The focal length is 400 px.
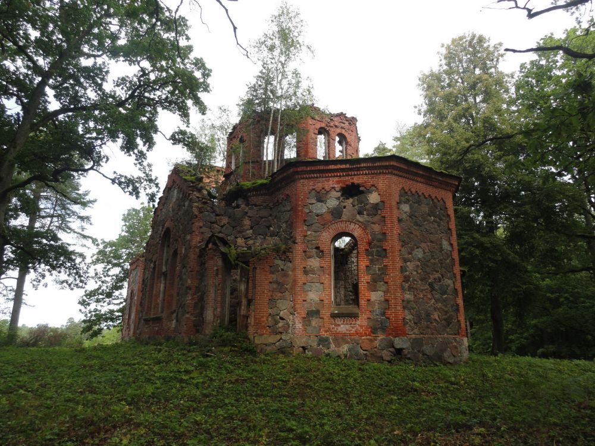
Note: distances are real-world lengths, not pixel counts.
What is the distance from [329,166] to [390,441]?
26.5ft

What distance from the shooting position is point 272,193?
13.7 metres

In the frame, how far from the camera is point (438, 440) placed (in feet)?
19.6

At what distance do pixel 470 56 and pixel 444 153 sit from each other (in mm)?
7330

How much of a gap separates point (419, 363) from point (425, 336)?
76cm

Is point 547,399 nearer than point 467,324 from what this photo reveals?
Yes

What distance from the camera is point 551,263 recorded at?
60.8 feet

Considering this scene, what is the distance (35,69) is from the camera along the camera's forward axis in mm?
14523

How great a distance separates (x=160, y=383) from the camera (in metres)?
8.30

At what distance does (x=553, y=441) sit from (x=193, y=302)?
10.2 m

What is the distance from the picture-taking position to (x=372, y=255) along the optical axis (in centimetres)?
1140

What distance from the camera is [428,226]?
12.4 m

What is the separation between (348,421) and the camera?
654cm

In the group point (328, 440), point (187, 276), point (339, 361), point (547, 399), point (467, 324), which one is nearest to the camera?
point (328, 440)

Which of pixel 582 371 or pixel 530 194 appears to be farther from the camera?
pixel 530 194

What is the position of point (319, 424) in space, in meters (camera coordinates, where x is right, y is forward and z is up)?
(0.36, 6.47, -3.23)

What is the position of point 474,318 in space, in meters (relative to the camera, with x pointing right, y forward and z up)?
(9.83, 22.44, -5.30)

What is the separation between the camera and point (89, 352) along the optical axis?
42.6 ft

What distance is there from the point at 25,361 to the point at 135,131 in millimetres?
8211

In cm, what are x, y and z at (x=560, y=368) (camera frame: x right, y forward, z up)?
(736, 1129, -407)

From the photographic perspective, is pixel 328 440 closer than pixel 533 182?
Yes

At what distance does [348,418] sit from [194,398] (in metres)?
2.93

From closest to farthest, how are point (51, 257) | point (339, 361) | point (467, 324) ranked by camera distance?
1. point (339, 361)
2. point (51, 257)
3. point (467, 324)
